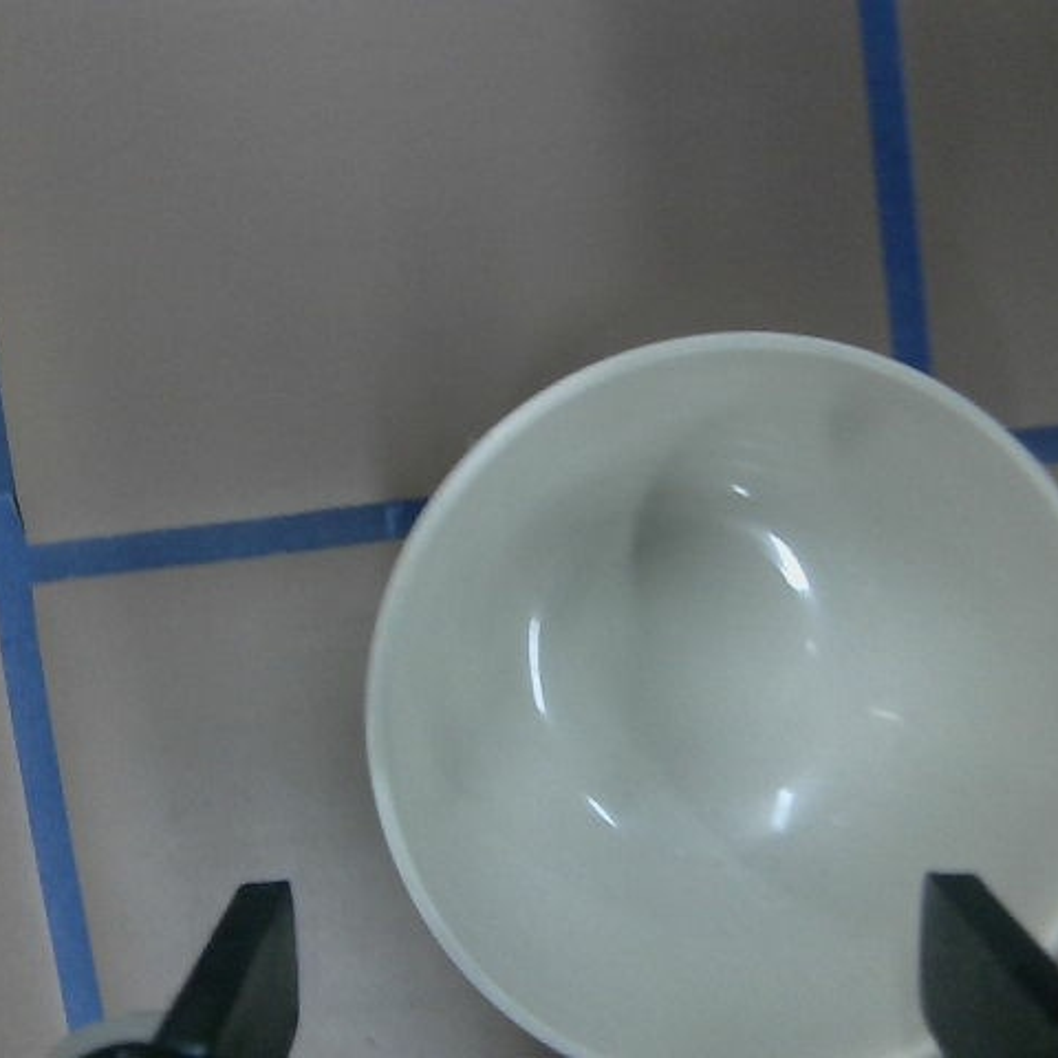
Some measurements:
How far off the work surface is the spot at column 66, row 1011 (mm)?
~0 millimetres
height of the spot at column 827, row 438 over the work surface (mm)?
~36 millimetres
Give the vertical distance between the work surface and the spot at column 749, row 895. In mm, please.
~33 millimetres
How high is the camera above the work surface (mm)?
~276 millimetres
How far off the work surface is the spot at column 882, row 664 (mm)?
~21 millimetres
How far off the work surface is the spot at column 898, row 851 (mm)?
~39 millimetres
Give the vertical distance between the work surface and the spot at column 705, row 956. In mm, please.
~48 millimetres
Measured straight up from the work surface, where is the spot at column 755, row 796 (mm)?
~16 millimetres
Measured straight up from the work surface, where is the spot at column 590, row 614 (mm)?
~0 millimetres
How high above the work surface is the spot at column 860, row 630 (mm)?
~16 millimetres
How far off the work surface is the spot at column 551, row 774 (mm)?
~18 millimetres
